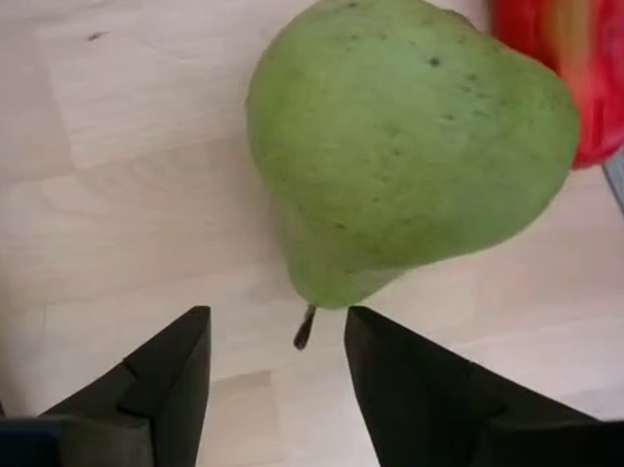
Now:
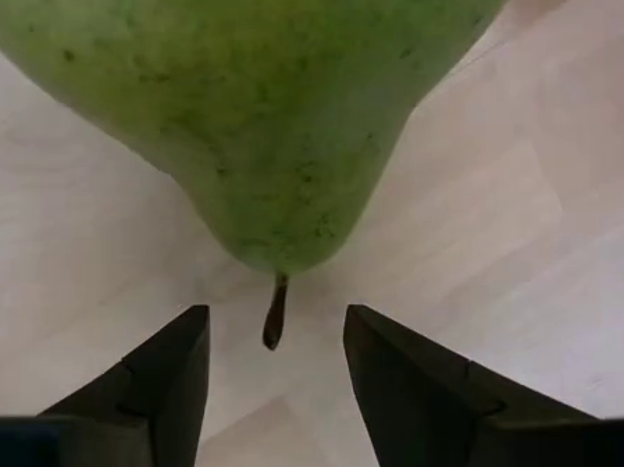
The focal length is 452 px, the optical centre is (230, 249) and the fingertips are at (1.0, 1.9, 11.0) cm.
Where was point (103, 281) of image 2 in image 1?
[186, 267]
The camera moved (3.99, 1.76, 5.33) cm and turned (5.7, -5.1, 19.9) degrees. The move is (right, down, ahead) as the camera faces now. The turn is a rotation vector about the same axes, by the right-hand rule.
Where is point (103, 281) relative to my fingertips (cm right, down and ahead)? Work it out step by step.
Match in image 1: (186, 267)
Lens distortion: small
With the camera's turn undone = (186, 267) rotated by (-5.7, 5.1, -19.9) degrees = (242, 318)
Disparity in x = 242 - 103 = 139 px
Pixels from centre = 242 - 230 = 12 px
Depth = (focal length · move right - pixels from centre · move ahead) / disparity = (452 · 3.99 - 12 · 5.33) / 139 = (1803.48 - 63.96) / 139 = 1739.52 / 139 = 12.5 cm
Right of the camera = (x - centre x) · depth / focal length = (103 - 230) · 12.5 / 452 = -3.5 cm
Down from the camera = (y - centre y) · depth / focal length = (281 - 249) · 12.5 / 452 = 0.9 cm
Offset = (right, down, depth) - fingertips = (-3.5, 0.9, 12.5) - (1.0, 1.9, 11.0) = (-4.5, -1.0, 1.5) cm
Between the fingers? no
